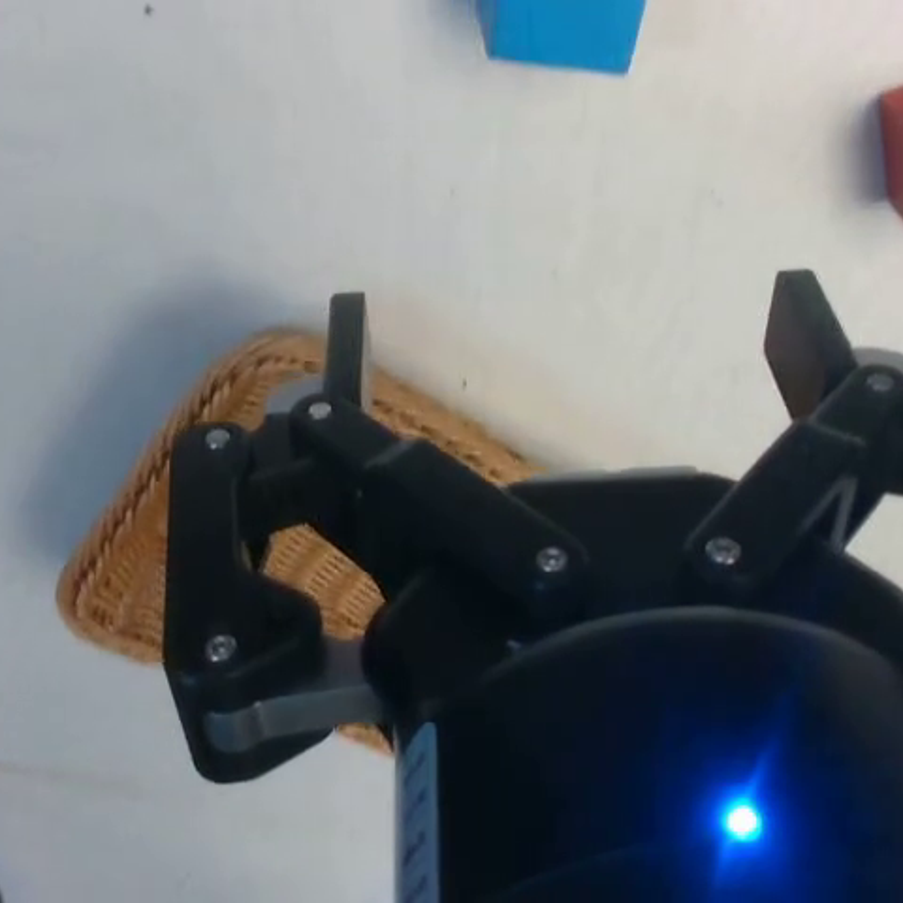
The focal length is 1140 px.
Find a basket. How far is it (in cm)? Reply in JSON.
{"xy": [132, 565], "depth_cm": 54.5}
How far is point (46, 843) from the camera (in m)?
0.753
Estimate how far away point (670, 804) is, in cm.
10.3
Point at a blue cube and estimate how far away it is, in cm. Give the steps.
Location: (561, 31)
Edge pixels: (484, 37), (636, 37)
Size in pixels = 636 - 484 = 152 px
Actual size ~ 5.0 cm
Distance from the camera = focal length * actual size / size in pixels = 1140 * 5.0 / 152 = 37.5 cm
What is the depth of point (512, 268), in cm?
49.1
